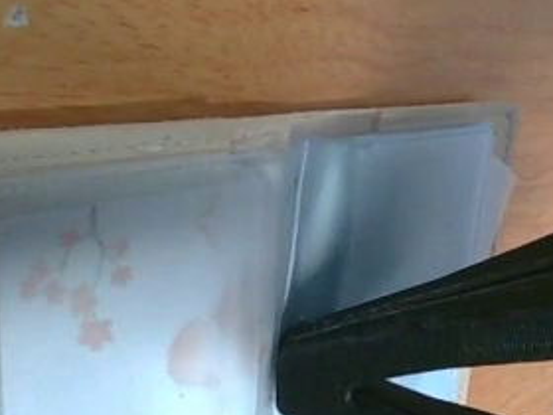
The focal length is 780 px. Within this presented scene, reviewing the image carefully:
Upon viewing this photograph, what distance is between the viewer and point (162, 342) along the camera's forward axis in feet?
0.414

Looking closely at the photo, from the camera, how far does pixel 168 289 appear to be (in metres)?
0.125

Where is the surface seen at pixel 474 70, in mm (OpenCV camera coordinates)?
(49, -34, 194)

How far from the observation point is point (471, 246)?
0.194 metres

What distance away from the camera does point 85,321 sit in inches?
4.50

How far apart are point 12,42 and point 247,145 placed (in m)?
0.045

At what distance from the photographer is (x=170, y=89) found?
0.124 metres

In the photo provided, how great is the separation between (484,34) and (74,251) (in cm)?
12.6

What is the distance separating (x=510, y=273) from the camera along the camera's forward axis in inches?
5.56

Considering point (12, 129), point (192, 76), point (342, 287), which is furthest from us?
point (342, 287)

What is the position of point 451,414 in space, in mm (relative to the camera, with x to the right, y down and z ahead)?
(35, 42, 154)

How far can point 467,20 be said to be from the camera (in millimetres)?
186

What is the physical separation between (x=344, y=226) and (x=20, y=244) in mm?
70

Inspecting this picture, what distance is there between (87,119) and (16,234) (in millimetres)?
20

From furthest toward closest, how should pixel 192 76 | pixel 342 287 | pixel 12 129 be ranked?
1. pixel 342 287
2. pixel 192 76
3. pixel 12 129

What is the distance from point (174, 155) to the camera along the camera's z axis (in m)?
0.123

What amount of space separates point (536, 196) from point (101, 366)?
0.164 metres

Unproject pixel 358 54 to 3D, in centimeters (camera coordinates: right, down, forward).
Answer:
(1.6, -3.0, 15.8)

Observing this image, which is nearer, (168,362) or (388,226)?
(168,362)

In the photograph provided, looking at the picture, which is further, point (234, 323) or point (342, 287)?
point (342, 287)

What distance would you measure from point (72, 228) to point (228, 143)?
0.033 m

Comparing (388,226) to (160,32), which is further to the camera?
(388,226)

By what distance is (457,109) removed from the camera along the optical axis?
0.187 m
